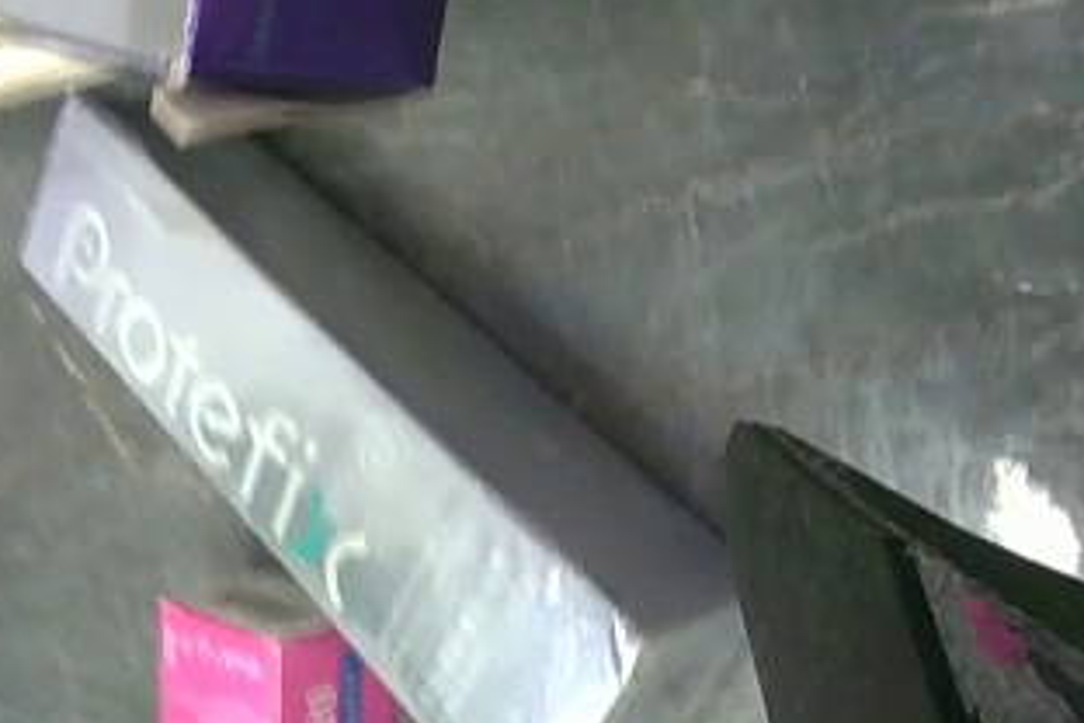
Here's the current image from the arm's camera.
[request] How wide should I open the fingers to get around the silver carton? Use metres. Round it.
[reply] 0.06 metres
